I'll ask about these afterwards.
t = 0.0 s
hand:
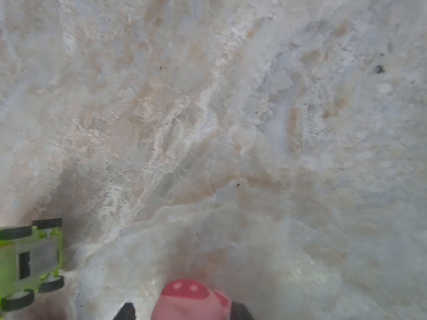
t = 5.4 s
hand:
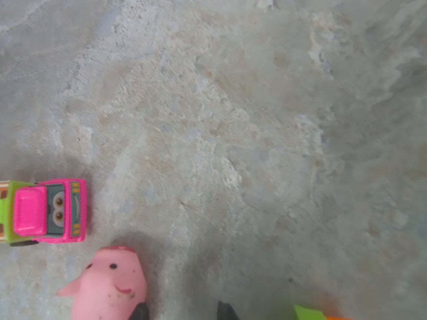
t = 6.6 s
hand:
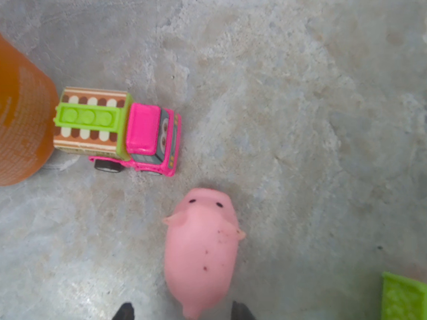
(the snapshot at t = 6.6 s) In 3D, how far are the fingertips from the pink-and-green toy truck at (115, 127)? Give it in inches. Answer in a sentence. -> The separation between the fingertips and the pink-and-green toy truck at (115, 127) measures 2.9 inches.
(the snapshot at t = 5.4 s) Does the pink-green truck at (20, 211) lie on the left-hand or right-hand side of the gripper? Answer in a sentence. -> Relative to the gripper, the pink-green truck at (20, 211) is on the left.
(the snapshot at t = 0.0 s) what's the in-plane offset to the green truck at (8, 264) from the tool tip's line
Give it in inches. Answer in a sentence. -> To aim the arm at the green truck at (8, 264), jog it 2.5 inches to the left and 0.8 inches up.
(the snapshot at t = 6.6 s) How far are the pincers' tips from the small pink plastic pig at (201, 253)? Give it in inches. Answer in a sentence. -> The small pink plastic pig at (201, 253) lies roughly 0.9 inches from the fingertips.
